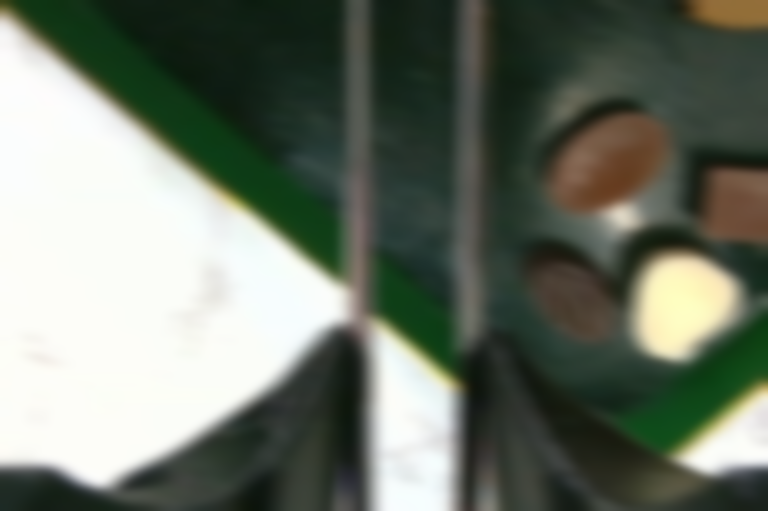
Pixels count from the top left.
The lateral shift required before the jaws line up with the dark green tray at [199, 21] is 3 inches to the left.
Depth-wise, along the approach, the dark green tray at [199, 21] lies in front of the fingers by 5 inches.
